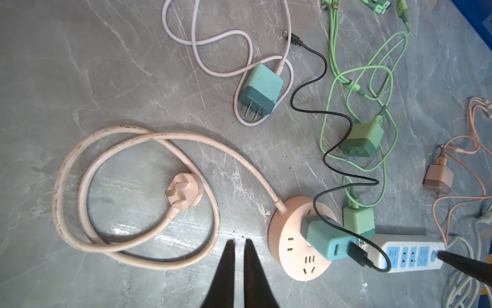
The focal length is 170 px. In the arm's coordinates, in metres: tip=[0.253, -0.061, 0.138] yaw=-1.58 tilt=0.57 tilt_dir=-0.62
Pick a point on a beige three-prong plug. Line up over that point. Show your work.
Beige three-prong plug: at (183, 191)
Where the gripper would land: (207, 195)
Offset right in the picture: about -0.027 m
Offset up in the picture: about 0.010 m
Picture right, in the arm's axes = (cos(yaw), sin(yaw)) = (cos(-1.58), sin(-1.58)) = (-0.009, -1.000)
Picture up, in the arm's axes = (-sin(yaw), cos(yaw)) = (1.000, -0.009)
Move = offset right * picture right + offset up * picture up = -0.027 * (-0.009, -1.000) + 0.010 * (1.000, -0.009) = (0.010, 0.027) m
New position = tip + move = (0.253, -0.061) + (0.010, 0.027) = (0.263, -0.034) m
Length of the move = sqrt(0.010^2 + 0.027^2) = 0.029 m
Lined up before moving (within 0.02 m)? 0.029 >= 0.02, so no
